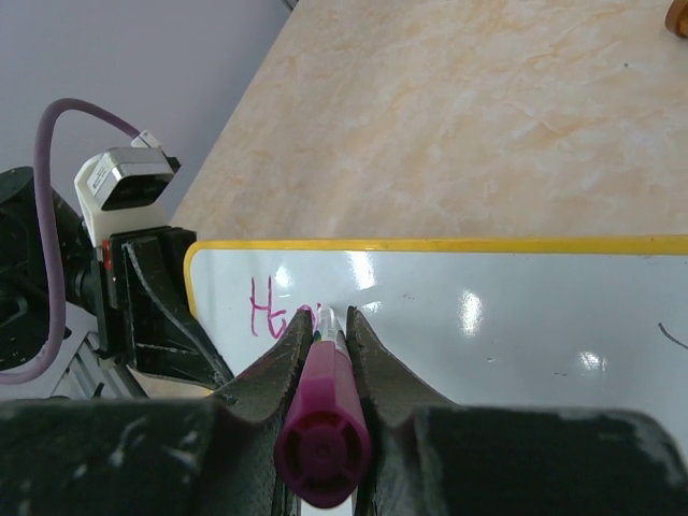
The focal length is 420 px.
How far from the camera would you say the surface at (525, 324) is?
I'd estimate 158 mm.
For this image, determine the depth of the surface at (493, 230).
That's 365 mm.
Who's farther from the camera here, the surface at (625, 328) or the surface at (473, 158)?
It's the surface at (473, 158).
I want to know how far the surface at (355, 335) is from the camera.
117 mm from the camera.
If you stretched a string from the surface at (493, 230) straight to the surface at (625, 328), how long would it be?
The distance is about 236 mm.
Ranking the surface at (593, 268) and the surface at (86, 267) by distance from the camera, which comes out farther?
The surface at (86, 267) is further.
